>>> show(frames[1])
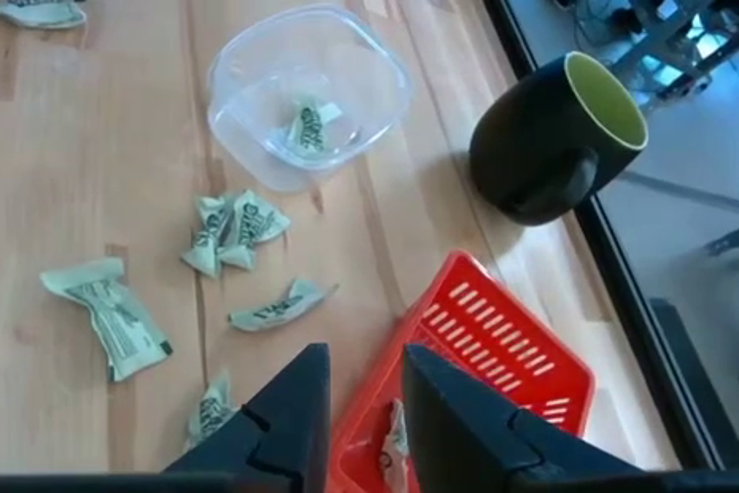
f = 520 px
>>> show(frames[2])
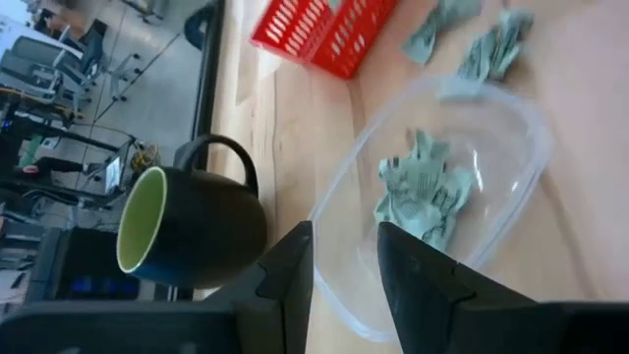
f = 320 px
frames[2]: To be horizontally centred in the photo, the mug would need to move right.
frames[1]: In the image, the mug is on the right.
